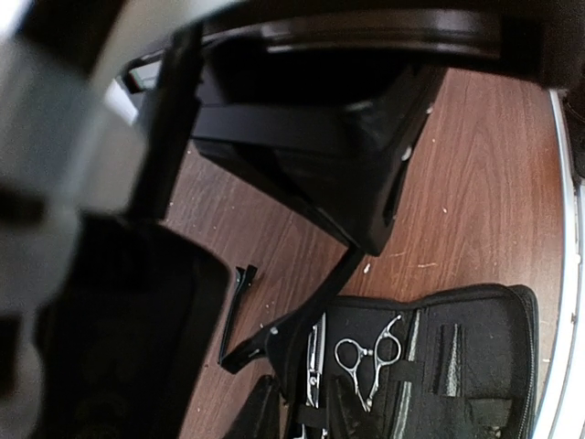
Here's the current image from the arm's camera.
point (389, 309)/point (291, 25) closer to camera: point (291, 25)
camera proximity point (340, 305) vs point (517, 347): point (517, 347)
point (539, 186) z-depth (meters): 0.233
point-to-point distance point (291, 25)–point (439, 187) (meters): 0.287
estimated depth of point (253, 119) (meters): 0.052
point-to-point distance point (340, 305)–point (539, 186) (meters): 0.227
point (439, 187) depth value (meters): 0.286
